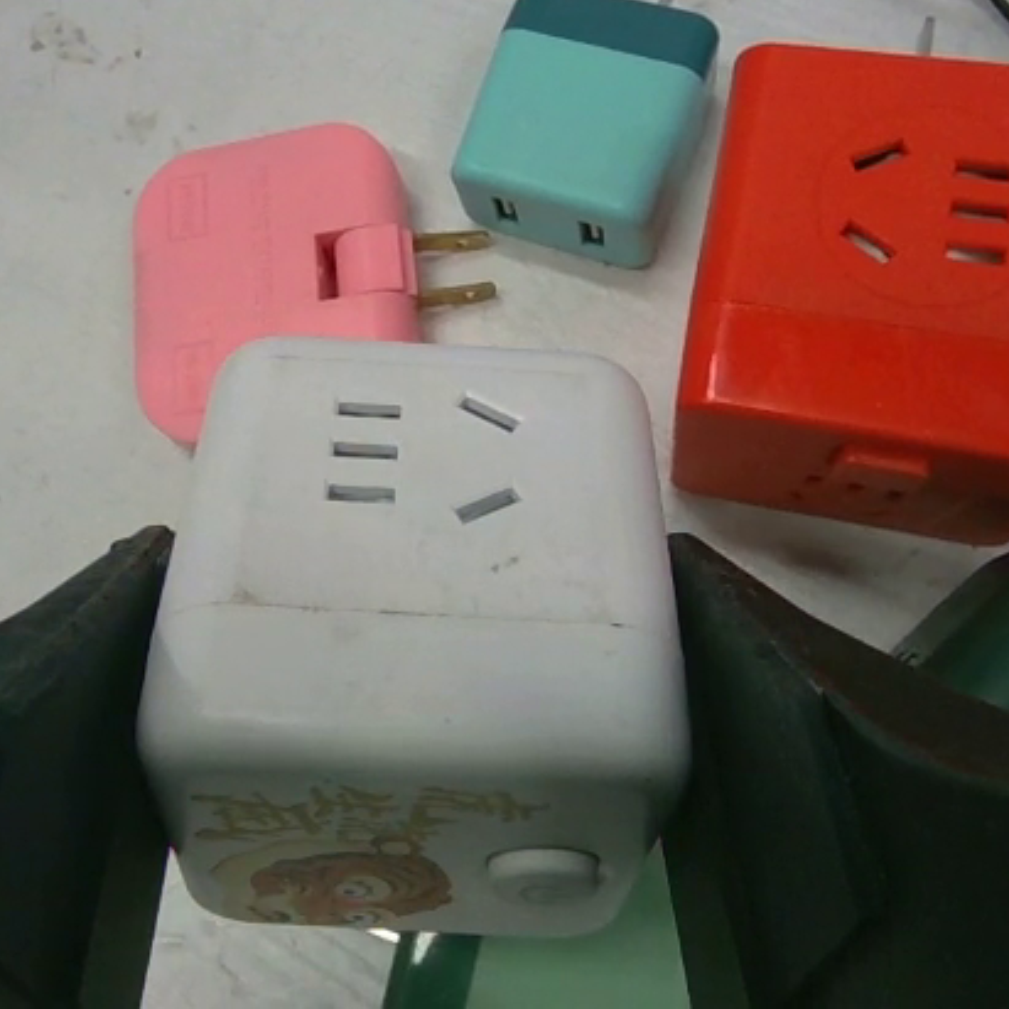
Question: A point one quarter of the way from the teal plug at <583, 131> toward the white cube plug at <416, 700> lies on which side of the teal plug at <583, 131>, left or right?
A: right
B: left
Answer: B: left

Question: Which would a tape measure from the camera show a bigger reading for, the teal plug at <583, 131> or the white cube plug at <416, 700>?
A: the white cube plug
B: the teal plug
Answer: B: the teal plug

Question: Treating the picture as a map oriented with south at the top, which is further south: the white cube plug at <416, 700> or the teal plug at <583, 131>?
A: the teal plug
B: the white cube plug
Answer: A: the teal plug

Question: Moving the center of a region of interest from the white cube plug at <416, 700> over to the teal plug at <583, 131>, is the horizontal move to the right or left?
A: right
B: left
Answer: A: right

